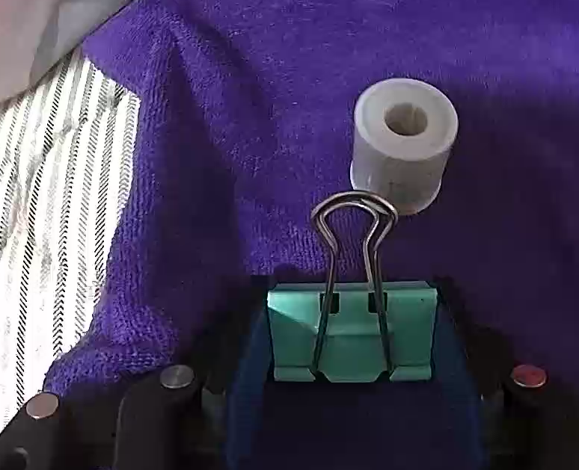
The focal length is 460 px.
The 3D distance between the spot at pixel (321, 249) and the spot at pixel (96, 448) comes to 8.5 cm.
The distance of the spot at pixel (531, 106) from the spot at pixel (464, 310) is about 9.7 cm.
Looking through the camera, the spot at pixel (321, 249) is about 13.6 cm away.
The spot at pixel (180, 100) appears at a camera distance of 13.2 cm.
